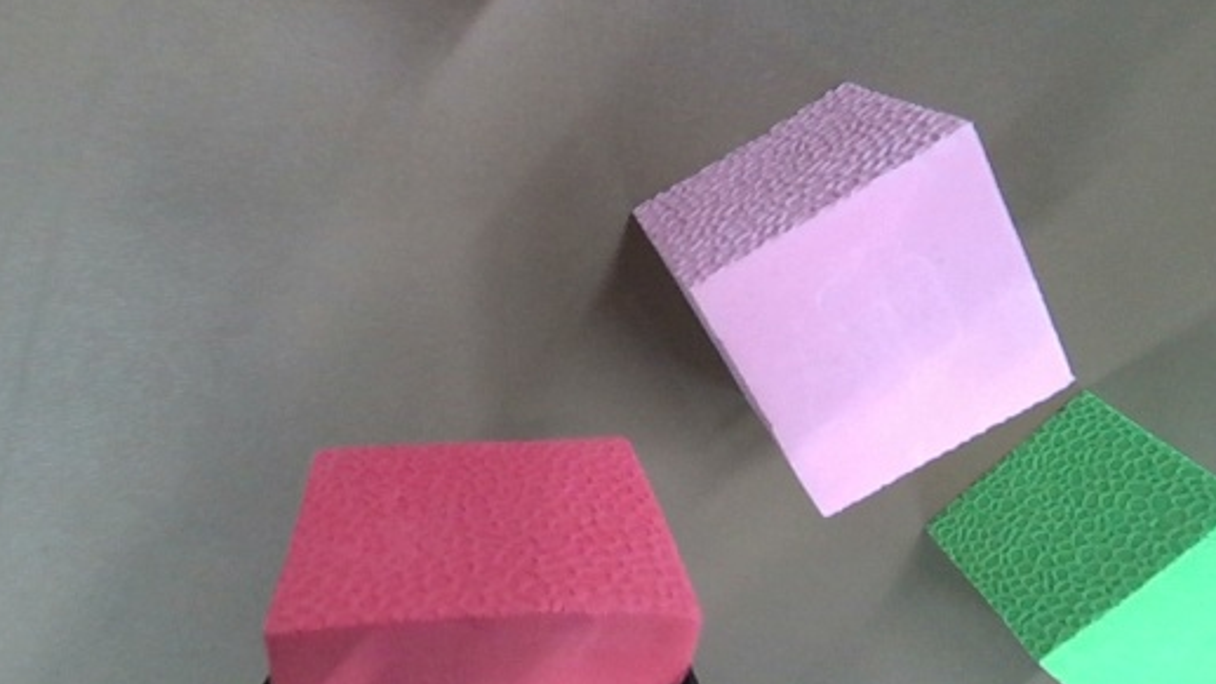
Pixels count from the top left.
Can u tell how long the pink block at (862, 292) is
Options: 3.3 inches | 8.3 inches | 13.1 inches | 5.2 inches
3.3 inches
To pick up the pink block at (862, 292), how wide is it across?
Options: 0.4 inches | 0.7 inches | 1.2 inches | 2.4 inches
2.4 inches
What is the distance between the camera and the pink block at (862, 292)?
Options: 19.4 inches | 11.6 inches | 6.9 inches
6.9 inches
